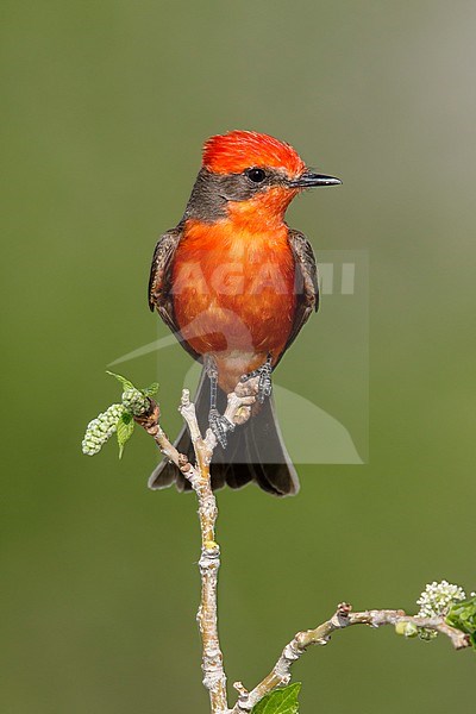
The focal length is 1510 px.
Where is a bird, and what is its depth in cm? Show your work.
Pixel: (238, 298)
Endpoints: (231, 487), (245, 133)
Span in pixels = sqrt((245 - 231)^2 + (487 - 133)^2) = 354 px
Real span: about 12.7 cm
Distance = focal length * real span / span in pixels = 1510 * 12.7 / 354 = 54.2 cm
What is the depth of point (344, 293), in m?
0.584
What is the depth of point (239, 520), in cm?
66.9
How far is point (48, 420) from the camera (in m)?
0.702
